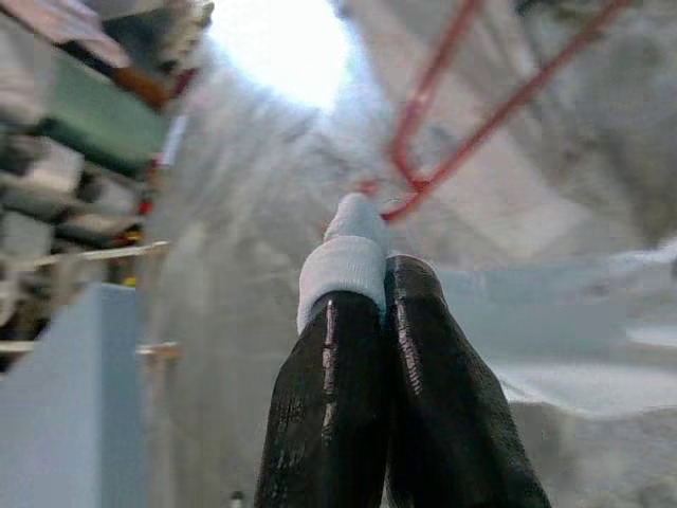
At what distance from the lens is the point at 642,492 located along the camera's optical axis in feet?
2.213

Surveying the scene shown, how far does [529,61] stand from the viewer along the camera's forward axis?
103.9 centimetres

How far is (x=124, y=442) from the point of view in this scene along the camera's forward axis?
1.259 feet

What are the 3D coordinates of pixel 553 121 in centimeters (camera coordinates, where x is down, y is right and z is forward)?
(-29.7, 47.8, 95.4)

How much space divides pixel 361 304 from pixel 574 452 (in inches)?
33.63

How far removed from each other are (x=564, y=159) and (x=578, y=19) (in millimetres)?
376

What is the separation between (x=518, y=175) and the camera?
3.112 feet

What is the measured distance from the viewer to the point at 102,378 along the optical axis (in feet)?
1.332

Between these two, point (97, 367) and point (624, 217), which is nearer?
point (97, 367)

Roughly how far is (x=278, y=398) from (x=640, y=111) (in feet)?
3.500

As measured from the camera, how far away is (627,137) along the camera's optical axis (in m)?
0.868

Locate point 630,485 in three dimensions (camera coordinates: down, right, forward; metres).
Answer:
(0.379, 0.469, 0.685)

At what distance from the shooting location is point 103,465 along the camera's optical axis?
361mm

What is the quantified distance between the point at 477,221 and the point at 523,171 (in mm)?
147

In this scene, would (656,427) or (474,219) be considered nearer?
(656,427)

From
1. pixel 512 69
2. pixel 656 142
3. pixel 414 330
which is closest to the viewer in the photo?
pixel 414 330

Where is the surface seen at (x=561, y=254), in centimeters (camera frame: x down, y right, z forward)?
(0.4, 44.6, 86.2)

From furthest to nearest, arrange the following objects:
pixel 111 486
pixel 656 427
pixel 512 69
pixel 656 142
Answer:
1. pixel 512 69
2. pixel 656 142
3. pixel 656 427
4. pixel 111 486

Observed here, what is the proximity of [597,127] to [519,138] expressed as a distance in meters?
0.154

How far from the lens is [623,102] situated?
0.890 meters

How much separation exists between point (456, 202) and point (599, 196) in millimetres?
294

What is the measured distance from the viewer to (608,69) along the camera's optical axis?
3.048 ft

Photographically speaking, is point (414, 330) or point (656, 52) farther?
point (656, 52)
